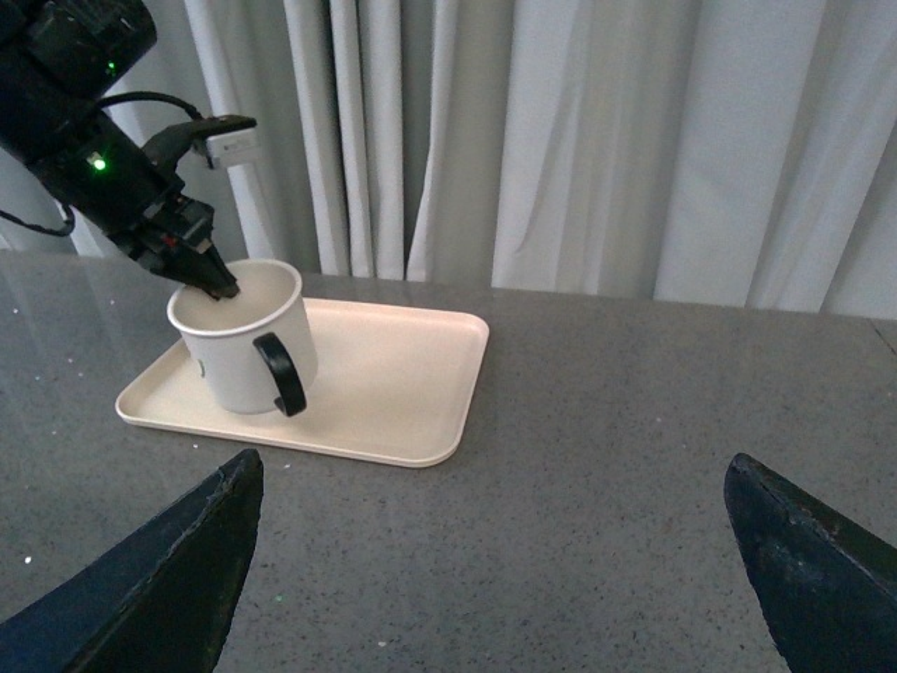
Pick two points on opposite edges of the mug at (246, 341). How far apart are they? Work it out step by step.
Real span ≈ 8.9 cm
Opposite edges: (191, 353), (309, 329)
Apparent span = sqrt((309 - 191)^2 + (353 - 329)^2) = 120 px
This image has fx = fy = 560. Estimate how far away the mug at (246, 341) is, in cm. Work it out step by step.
Distance from the camera = focal length * real span / apparent span = 560 * 8.9 / 120 = 41.5 cm
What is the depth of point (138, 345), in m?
0.588
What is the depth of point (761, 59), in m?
0.478
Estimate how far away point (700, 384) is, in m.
0.519
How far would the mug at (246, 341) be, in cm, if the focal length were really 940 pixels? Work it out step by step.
Distance from the camera = focal length * real span / apparent span = 940 * 8.9 / 120 = 69.7 cm
